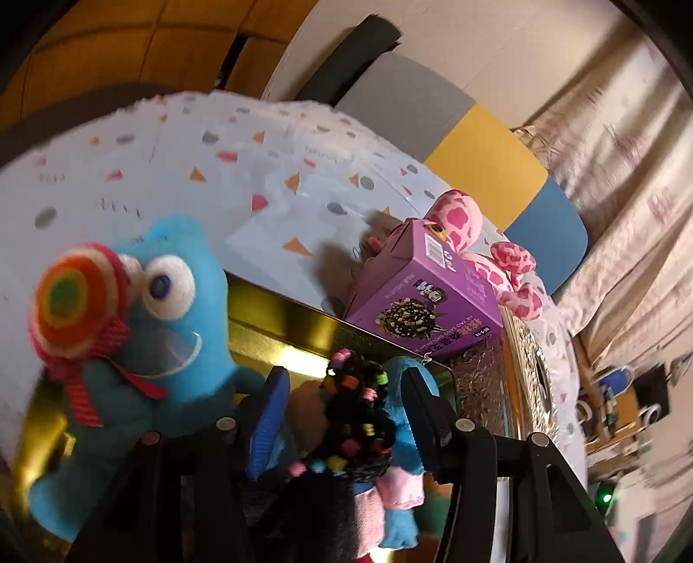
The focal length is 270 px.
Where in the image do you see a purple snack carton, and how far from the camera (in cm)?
(429,299), 20.6 cm

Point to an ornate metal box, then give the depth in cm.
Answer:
(277, 329), 19.8 cm

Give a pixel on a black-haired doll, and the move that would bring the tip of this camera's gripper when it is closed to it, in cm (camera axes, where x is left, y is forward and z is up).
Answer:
(360, 416), offset (-0.9, 0.5, -2.7)

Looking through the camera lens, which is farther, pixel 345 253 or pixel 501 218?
pixel 501 218

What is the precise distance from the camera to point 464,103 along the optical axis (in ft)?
2.14

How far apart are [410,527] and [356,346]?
0.15 m

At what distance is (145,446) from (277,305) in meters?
0.13

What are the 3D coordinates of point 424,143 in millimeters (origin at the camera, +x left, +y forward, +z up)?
(-269, 748, 534)

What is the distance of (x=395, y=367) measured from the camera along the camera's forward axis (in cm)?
17.0

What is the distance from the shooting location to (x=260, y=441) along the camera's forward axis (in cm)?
7.4

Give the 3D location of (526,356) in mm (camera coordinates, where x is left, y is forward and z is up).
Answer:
(-171, 205, -50)

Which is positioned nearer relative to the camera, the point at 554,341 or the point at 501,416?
the point at 501,416

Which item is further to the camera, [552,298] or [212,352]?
[552,298]

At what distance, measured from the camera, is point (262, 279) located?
23.7 cm

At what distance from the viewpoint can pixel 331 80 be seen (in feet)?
2.47

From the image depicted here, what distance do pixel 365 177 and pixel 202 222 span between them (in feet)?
1.07

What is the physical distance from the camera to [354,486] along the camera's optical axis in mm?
133

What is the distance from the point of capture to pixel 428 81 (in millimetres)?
644

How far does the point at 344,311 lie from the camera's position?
0.26 metres

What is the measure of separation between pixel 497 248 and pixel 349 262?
0.21 metres

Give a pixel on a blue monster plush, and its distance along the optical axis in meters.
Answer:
(173,329), 0.100 meters
